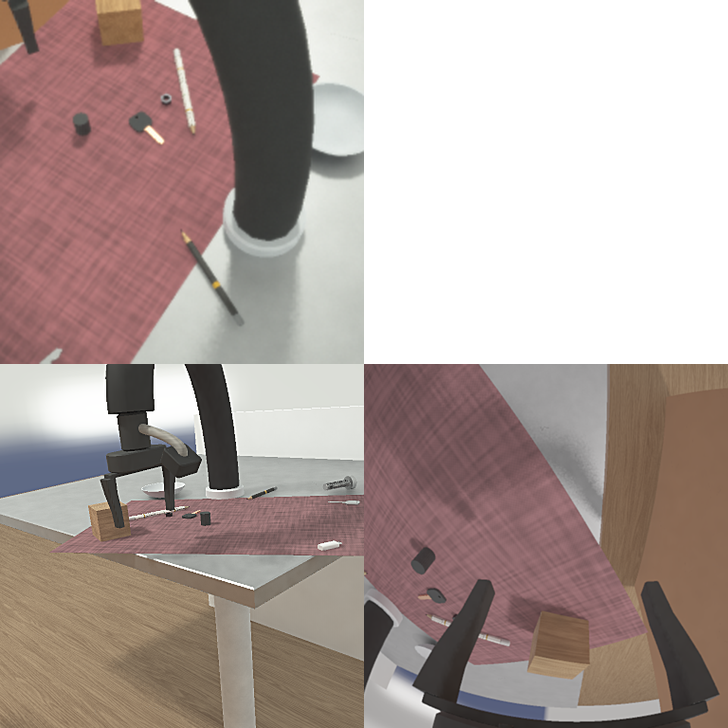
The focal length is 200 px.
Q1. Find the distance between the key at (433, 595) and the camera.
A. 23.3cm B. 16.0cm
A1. A

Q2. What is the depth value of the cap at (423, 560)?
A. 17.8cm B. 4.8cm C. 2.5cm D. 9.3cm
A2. A

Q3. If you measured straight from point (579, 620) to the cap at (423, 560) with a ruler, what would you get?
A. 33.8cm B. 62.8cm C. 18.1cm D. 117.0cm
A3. C

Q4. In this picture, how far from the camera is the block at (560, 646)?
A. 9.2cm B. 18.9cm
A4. B

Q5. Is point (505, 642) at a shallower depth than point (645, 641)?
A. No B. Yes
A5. B

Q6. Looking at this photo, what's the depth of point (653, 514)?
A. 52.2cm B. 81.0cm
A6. B

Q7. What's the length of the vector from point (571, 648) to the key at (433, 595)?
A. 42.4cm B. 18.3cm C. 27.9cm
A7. B

